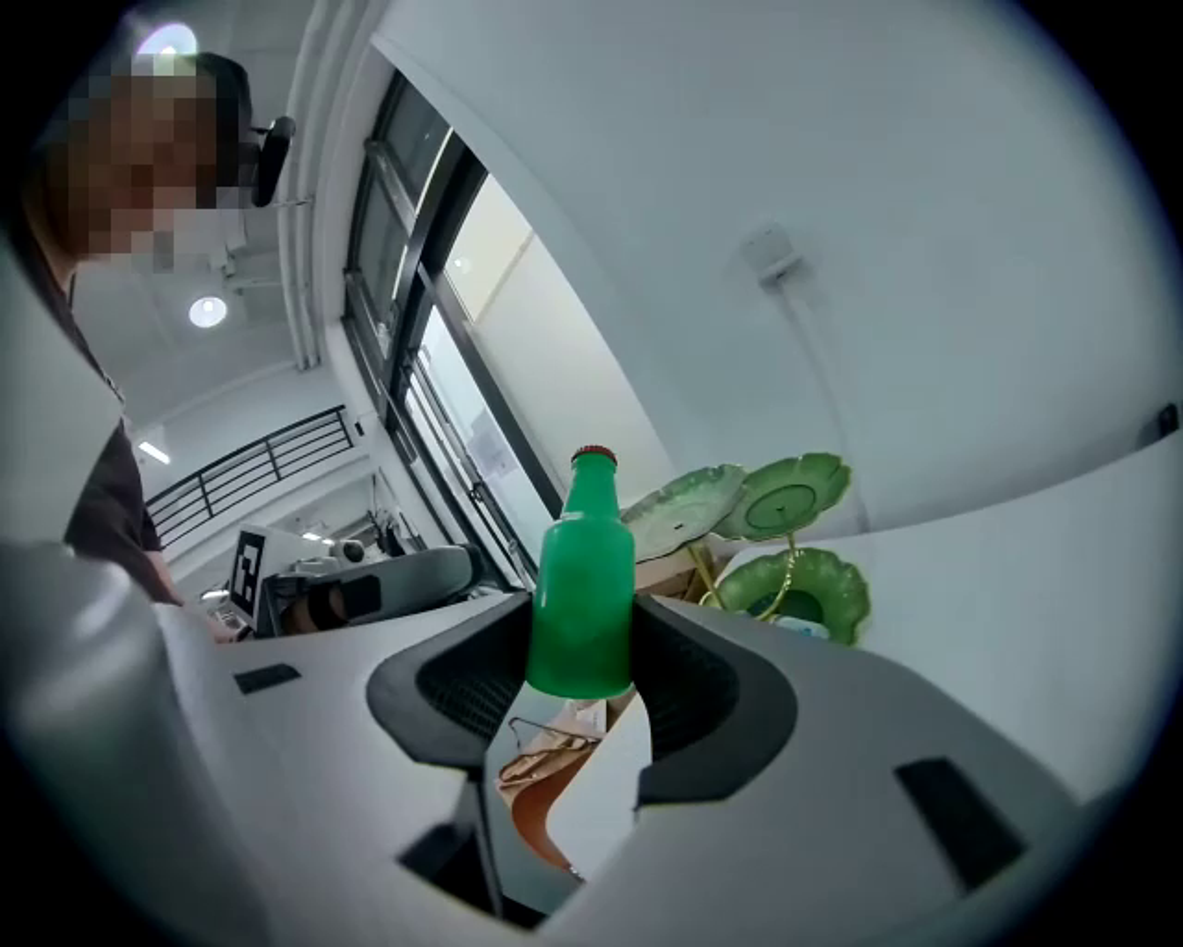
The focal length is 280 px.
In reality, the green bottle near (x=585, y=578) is 3.3 centimeters wide.
